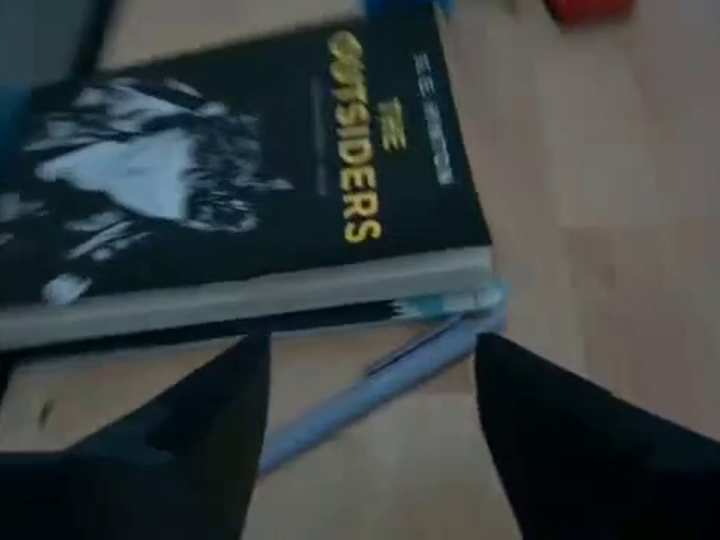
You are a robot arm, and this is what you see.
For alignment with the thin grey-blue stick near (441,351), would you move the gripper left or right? Right, I think.
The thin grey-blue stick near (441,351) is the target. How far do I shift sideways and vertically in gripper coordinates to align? The gripper should go 3.6 cm to the right and 4.0 cm down.
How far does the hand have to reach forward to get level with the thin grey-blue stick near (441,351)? The thin grey-blue stick near (441,351): 7.0 cm.
